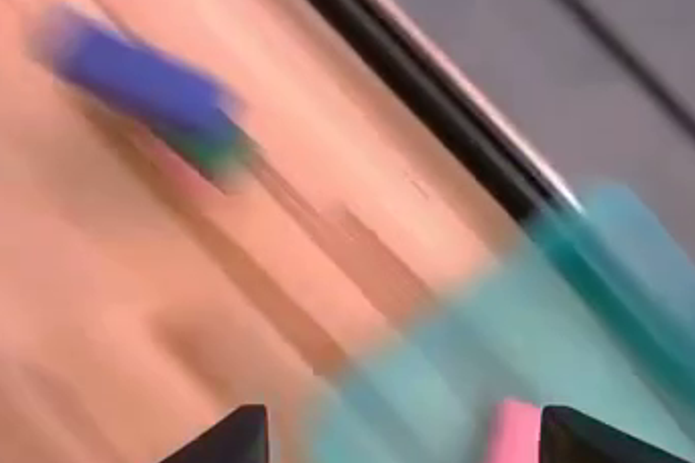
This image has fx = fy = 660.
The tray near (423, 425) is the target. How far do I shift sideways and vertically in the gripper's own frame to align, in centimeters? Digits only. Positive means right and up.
(1.8, -9.8)

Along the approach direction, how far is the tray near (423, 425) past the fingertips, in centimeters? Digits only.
17.4

